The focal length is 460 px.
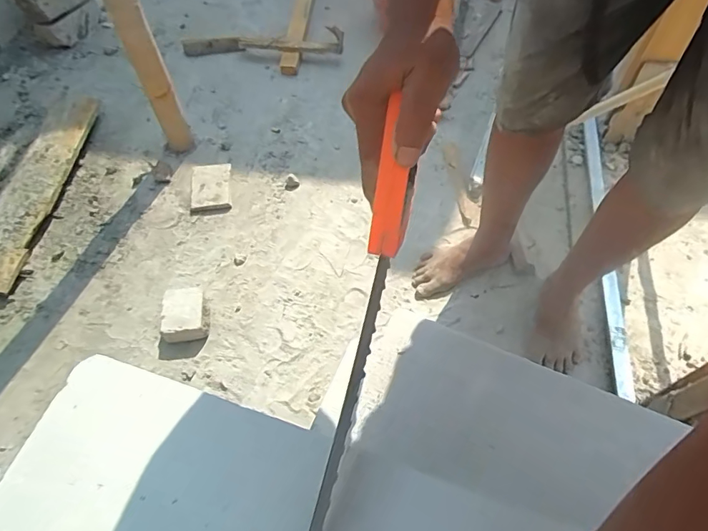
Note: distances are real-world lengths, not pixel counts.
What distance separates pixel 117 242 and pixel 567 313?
3.428 ft

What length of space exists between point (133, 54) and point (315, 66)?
24.00 inches

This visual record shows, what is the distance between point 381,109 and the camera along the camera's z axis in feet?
1.066

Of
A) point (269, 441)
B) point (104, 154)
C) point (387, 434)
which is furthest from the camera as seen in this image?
point (104, 154)

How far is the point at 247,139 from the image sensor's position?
131.4 cm

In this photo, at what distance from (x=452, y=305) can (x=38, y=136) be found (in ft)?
4.154

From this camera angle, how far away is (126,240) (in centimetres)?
115.9

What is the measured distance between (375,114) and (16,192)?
1.278 metres

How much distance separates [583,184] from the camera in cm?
116.6

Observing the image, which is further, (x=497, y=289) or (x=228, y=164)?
(x=228, y=164)

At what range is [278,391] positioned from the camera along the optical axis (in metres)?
0.944

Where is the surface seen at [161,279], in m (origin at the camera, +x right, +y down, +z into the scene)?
(-0.456, 0.033, 1.100)

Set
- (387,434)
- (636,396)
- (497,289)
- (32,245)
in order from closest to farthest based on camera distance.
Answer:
(387,434) → (636,396) → (497,289) → (32,245)

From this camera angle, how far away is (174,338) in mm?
997

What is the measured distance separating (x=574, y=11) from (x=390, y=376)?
18.11 inches

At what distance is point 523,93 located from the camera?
2.067 ft

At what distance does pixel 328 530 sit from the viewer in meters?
0.356

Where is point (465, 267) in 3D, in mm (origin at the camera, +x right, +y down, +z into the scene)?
(243, 4, 1007)

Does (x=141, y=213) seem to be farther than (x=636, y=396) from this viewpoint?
Yes

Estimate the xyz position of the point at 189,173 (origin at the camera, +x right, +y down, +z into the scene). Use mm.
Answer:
(-444, -248, 1249)

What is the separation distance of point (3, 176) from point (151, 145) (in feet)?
1.356

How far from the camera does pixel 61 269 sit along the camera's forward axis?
1.130 m
